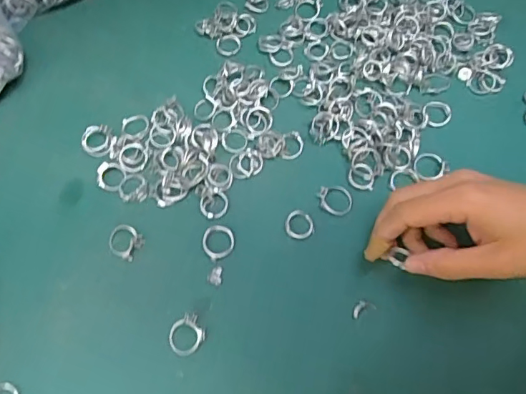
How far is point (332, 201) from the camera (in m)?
0.363
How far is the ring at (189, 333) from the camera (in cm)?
31.9
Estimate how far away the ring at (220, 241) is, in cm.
35.1
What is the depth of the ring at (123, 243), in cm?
35.1
